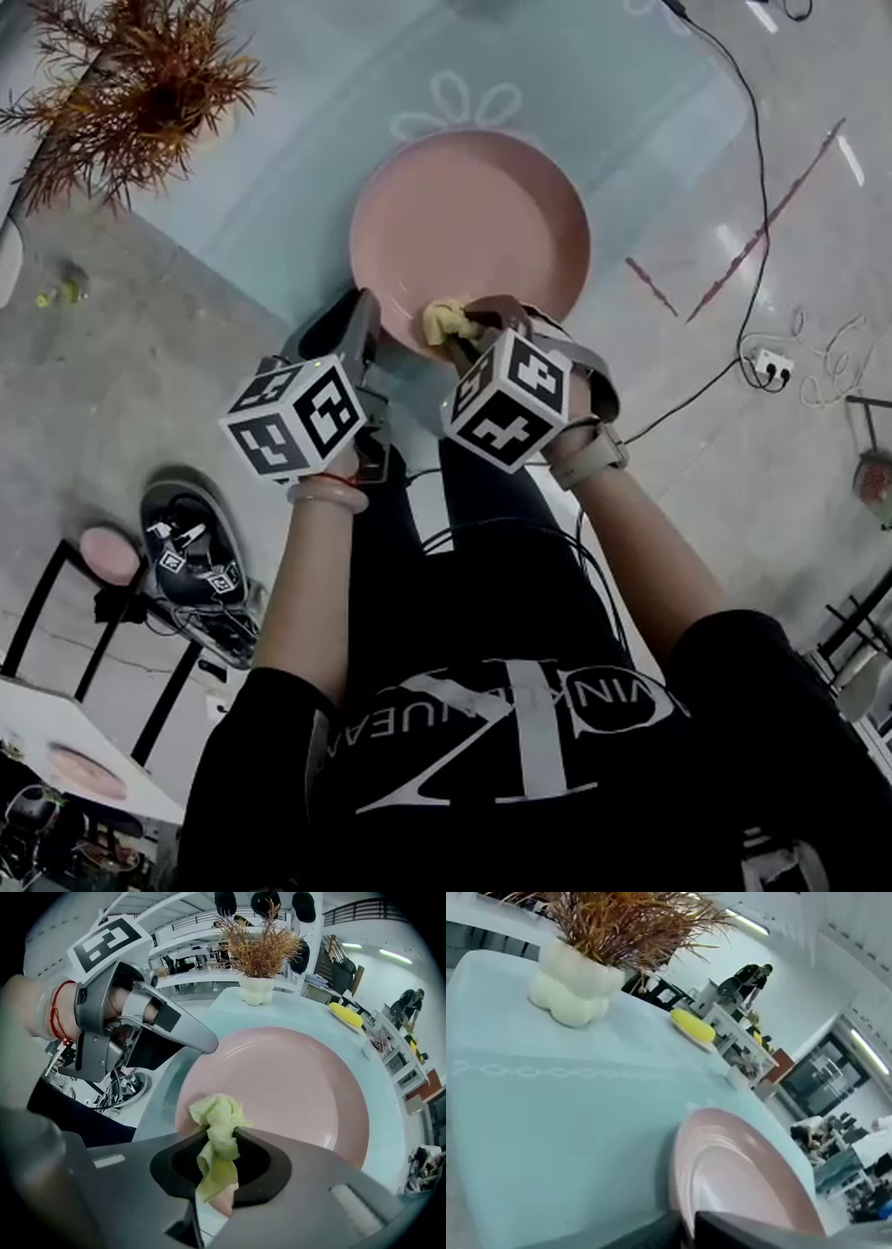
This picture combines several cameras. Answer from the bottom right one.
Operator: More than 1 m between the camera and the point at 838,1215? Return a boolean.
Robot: True
